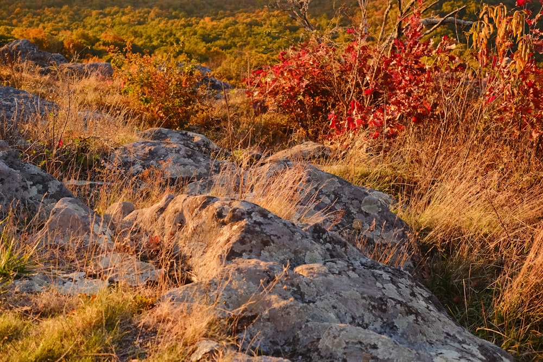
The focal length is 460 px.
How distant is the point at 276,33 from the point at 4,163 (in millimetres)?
4007

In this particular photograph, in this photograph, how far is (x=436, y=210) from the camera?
12.6ft

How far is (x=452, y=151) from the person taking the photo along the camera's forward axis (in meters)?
4.84

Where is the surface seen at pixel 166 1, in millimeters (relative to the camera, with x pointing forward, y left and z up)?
(31828, 7263, 12452)

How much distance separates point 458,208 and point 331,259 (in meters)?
1.78

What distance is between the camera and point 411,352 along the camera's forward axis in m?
1.83

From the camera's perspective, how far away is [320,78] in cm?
680

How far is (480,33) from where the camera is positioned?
13.3ft

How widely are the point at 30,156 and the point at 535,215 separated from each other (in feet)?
14.6

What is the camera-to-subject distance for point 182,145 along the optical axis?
468cm

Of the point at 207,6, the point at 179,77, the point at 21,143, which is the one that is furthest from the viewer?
the point at 207,6

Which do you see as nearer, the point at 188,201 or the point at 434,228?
the point at 188,201

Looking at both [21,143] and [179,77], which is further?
[179,77]

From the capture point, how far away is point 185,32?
2327 centimetres

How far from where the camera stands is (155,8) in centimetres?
2958

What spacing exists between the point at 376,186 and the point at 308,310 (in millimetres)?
2910

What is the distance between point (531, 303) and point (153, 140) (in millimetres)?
3759

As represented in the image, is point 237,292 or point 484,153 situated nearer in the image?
point 237,292

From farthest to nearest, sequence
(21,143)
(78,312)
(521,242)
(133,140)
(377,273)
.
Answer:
(133,140)
(21,143)
(521,242)
(377,273)
(78,312)

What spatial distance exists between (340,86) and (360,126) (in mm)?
1482

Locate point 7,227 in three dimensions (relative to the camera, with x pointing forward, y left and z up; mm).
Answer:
(2463, 1420, -251)

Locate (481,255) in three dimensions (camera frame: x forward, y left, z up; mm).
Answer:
(3430, -1571, -561)

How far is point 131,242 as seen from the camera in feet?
8.36
